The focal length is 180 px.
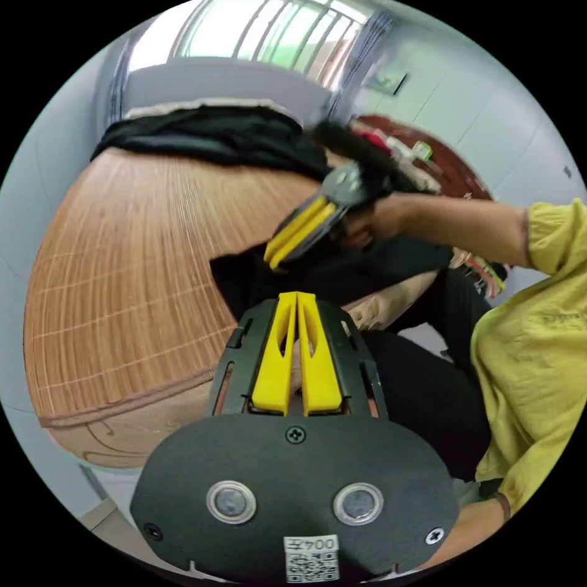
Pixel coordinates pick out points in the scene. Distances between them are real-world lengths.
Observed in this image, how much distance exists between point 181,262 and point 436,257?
3.482ft

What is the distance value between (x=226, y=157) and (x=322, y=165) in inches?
16.83

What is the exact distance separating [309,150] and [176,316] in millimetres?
1002

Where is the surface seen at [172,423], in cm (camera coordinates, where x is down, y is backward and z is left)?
(18.6, -17.3, 17.5)

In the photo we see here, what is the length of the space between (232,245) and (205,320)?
0.563ft

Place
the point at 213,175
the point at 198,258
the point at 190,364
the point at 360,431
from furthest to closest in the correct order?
1. the point at 213,175
2. the point at 198,258
3. the point at 190,364
4. the point at 360,431

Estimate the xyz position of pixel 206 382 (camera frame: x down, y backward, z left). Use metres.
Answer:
(0.120, -0.205, 0.120)

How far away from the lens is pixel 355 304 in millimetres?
363

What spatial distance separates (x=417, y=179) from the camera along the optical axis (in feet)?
3.865

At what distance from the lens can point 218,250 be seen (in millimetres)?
326

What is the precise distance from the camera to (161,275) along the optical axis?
258mm

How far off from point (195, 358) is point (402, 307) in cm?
57.4

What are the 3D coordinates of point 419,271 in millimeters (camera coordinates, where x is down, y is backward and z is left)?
(-95, -608, -513)

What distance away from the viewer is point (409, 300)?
538mm

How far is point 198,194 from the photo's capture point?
404 millimetres

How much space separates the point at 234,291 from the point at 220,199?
29.7cm

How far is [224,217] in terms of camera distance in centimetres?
38.5

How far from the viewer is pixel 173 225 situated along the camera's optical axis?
0.322 m

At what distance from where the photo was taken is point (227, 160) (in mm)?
510

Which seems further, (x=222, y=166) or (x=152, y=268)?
(x=222, y=166)

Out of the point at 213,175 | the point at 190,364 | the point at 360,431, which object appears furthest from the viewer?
the point at 213,175

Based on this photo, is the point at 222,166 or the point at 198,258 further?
the point at 222,166
